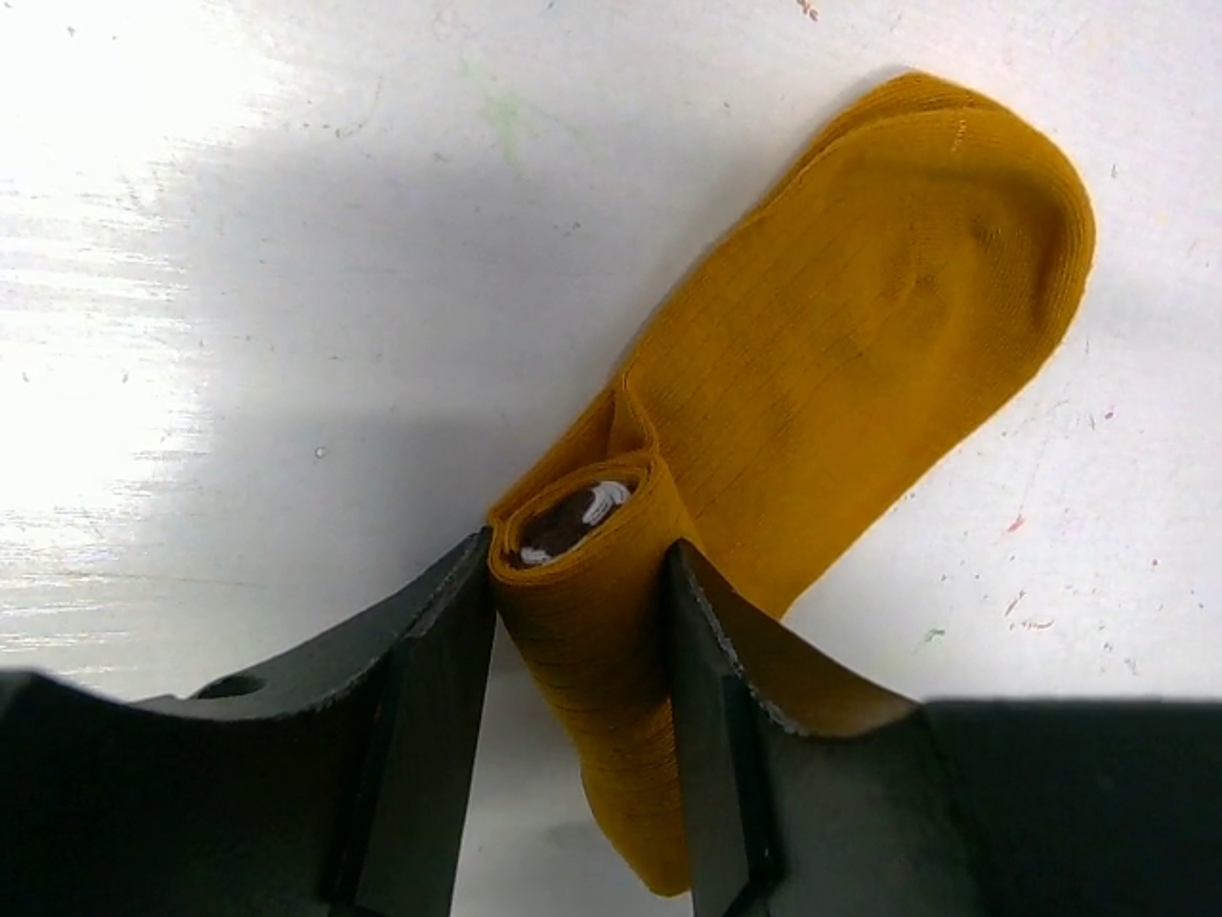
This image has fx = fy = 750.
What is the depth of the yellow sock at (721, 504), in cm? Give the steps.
Actual size: about 15.8 cm
Edge pixels: (567, 731), (995, 103)
Size in the image = sqrt((995 - 567)^2 + (731 - 103)^2) = 760 px
Distance from the camera = focal length * actual size / size in the image = 750 * 15.8 / 760 = 15.6 cm
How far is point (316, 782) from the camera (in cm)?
6.1
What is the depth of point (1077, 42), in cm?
16.8
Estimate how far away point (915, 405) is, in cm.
17.5
